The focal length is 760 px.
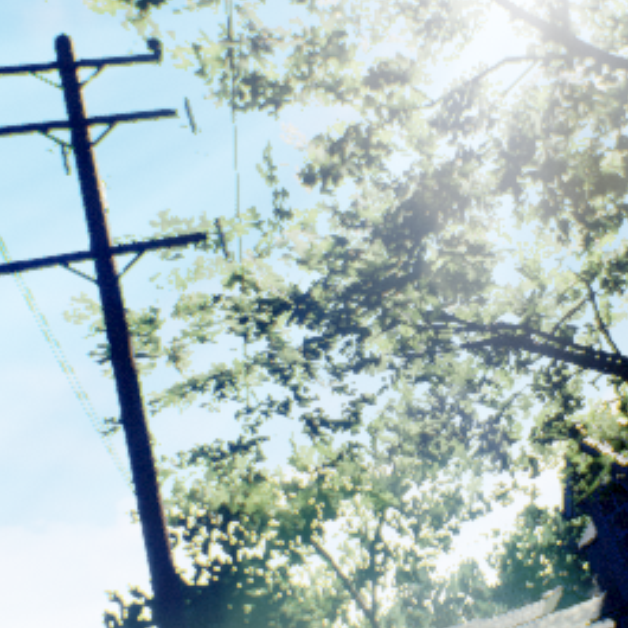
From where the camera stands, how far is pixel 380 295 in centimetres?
1064

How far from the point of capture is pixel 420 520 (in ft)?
136

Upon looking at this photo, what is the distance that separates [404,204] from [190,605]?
18.4 ft

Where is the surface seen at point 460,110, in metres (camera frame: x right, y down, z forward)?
(1.91, -2.53, 9.38)

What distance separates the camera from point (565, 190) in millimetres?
11321

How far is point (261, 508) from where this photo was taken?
41596 millimetres

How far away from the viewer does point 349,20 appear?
9740 mm

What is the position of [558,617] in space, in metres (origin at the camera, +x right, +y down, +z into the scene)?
(16.94, 20.91, 49.03)

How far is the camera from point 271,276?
472 inches

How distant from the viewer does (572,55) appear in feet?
29.2

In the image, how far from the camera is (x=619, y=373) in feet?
41.3

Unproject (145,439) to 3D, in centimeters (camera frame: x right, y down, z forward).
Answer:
(-142, 115, 722)

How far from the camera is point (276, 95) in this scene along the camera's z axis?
844 cm
